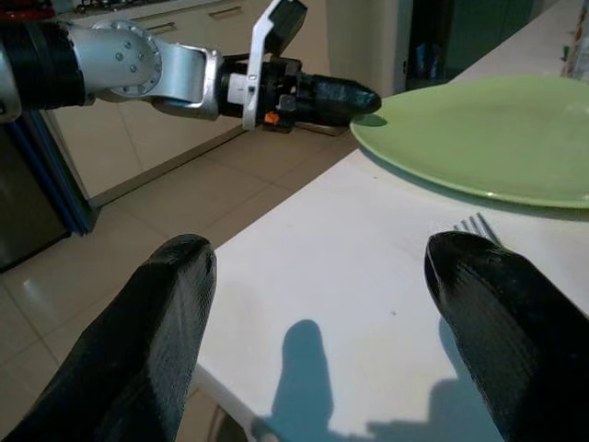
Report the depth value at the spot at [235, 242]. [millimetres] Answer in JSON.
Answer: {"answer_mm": 223}
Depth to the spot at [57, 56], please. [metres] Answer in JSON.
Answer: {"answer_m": 0.243}
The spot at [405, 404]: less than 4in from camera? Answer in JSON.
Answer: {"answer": false}
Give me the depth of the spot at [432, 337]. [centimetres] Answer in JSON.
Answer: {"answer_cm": 15.7}
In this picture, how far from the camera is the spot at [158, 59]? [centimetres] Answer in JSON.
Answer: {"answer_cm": 27.8}
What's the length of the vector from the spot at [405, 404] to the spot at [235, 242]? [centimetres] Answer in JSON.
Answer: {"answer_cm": 12.8}
